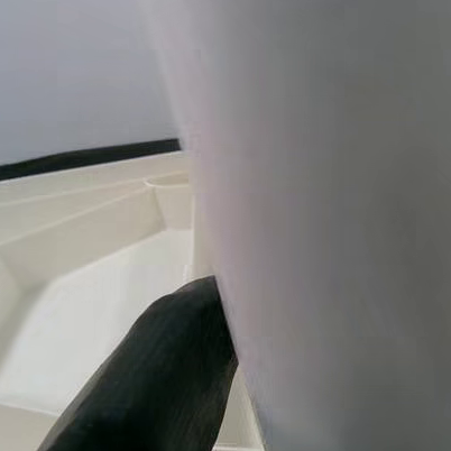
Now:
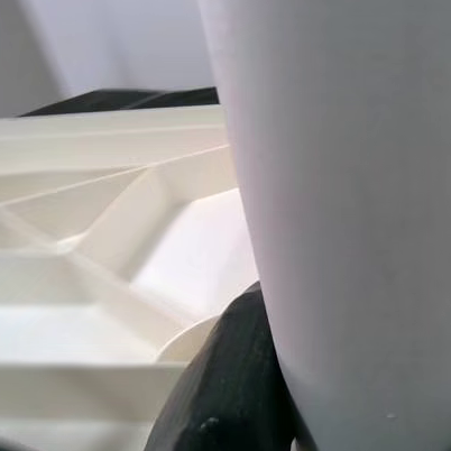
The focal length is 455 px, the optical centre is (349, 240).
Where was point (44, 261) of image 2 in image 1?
out of view
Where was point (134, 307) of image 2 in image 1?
out of view
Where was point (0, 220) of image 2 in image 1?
out of view
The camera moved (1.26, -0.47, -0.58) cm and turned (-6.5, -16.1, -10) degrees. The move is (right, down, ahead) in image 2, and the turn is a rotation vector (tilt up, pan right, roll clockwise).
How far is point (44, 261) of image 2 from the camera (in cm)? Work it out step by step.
Match in image 1: out of view, so can't triangulate
Estimated depth ≈ 24.0 cm
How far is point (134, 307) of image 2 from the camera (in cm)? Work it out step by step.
Match in image 1: out of view, so can't triangulate
Estimated depth ≈ 21.5 cm
